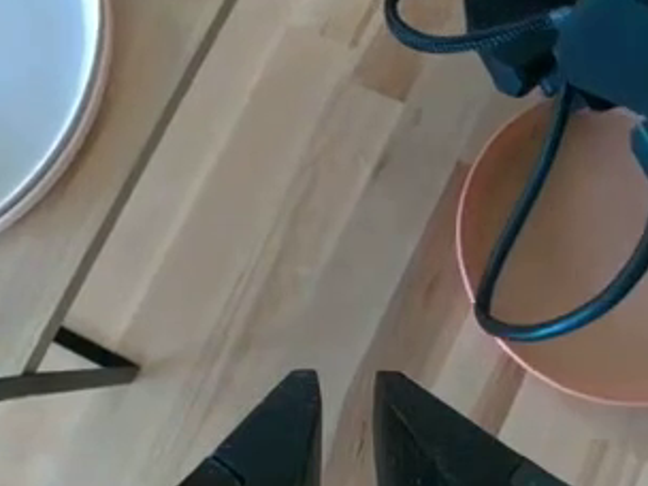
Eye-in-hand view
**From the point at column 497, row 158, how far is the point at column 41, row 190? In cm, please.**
About 26.7 cm.

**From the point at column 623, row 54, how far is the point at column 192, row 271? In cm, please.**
About 26.6 cm.

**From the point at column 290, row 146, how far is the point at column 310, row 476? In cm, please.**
About 37.1 cm.

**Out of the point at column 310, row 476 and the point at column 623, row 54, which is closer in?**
The point at column 310, row 476.

